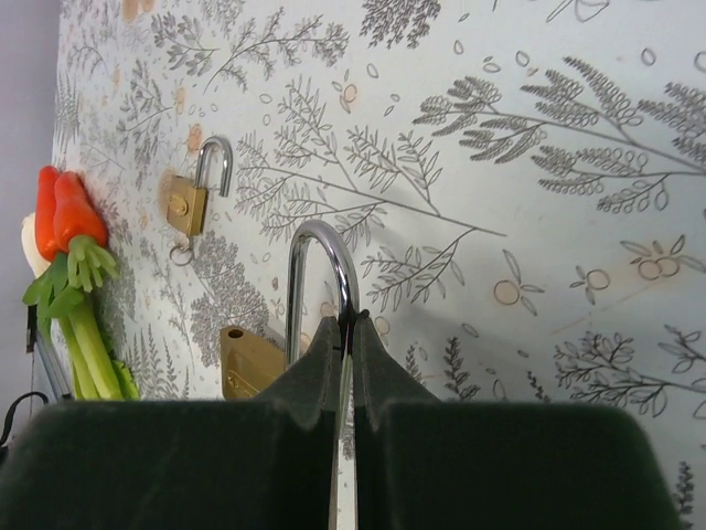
A straight line from pixel column 571, row 337 to the red vegetable at column 64, row 212 would be 449 millimetres long.
Looking through the camera, pixel column 549, row 49 is about 128 millimetres away.
Of the red vegetable at column 64, row 212 and pixel column 571, row 337, the camera is closer to pixel column 571, row 337.
From where the picture was taken, pixel column 98, row 235 is about 406 millimetres away.
